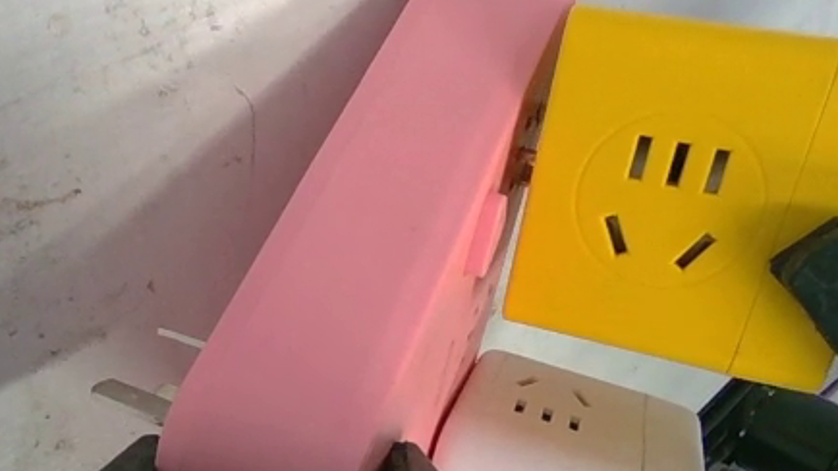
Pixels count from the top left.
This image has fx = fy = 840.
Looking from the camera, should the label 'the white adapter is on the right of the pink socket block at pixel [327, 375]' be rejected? no
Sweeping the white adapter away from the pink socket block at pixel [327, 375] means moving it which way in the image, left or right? right
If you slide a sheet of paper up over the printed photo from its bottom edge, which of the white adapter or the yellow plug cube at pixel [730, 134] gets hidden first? the white adapter
